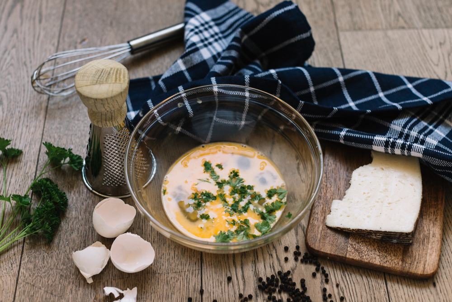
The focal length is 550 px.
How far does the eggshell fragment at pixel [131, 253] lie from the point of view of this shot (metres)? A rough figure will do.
Its depth is about 0.57 m.

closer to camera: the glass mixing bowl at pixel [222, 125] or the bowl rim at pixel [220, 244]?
That's the bowl rim.

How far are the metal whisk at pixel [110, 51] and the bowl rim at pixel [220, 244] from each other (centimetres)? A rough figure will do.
Roughly 34 cm.

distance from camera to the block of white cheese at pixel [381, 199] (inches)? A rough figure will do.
Close to 23 in.

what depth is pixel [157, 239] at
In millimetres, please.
593 mm from the camera.

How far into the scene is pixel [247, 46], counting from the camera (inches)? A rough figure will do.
It's roughly 28 in from the lens.

